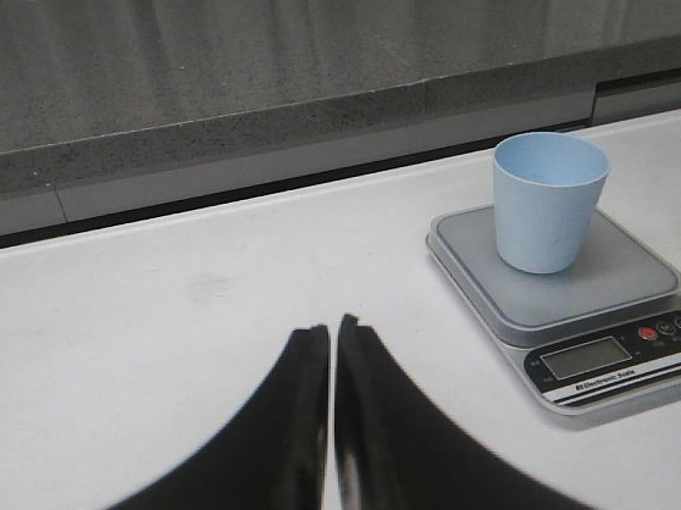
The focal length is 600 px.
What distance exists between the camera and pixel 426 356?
17.00 inches

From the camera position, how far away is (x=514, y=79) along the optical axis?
2.068 feet

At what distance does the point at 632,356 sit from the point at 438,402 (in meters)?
0.128

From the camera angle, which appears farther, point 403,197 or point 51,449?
point 403,197

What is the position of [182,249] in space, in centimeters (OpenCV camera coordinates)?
(-14.7, -0.5, 55.3)

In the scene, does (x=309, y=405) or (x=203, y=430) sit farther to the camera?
(x=203, y=430)

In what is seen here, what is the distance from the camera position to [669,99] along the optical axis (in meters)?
0.727

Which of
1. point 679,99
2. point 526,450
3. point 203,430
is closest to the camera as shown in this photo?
point 526,450

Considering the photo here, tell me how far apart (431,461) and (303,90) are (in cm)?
55.8

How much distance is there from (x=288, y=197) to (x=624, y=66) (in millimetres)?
398

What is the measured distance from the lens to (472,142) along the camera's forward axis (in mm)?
679

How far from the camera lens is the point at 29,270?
54.0cm

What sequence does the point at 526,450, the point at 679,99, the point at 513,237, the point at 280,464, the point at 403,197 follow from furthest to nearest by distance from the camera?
1. the point at 679,99
2. the point at 403,197
3. the point at 513,237
4. the point at 526,450
5. the point at 280,464

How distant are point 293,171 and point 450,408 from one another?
0.319m

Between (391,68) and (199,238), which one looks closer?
(199,238)

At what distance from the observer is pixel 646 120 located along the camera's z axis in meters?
0.710

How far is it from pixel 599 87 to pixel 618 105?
0.037 meters

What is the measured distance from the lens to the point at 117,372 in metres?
0.436

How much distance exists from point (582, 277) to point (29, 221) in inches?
19.37

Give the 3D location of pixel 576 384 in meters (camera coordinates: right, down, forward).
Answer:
(0.147, 0.080, 0.382)

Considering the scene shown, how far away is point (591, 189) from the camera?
1.271 feet

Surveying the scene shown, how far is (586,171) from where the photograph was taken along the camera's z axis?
0.419 metres

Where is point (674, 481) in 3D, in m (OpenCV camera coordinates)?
(0.187, 0.127, 0.349)
